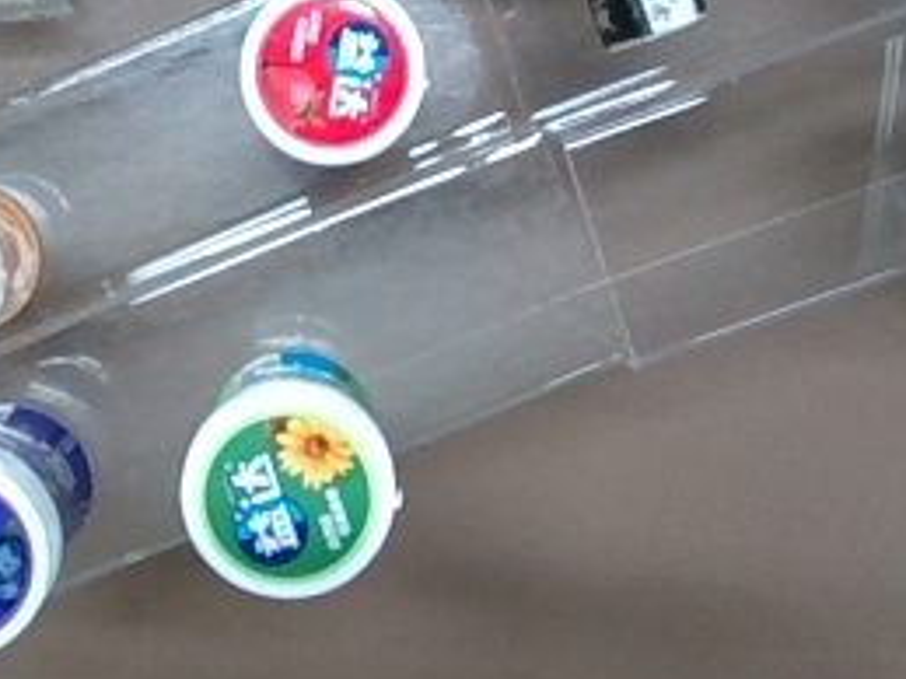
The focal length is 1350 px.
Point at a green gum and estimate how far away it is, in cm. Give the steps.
Pixel: (295, 474)
Edge pixels: (227, 387), (344, 582)
Apparent size = √((344 - 227)² + (582 - 387)²) = 227 px
Actual size ≈ 5.8 cm
Distance = focal length · actual size / apparent size = 1350 · 5.8 / 227 = 34.5 cm
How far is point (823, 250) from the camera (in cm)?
56.7
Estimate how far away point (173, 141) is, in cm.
56.4
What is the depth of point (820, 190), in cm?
56.6
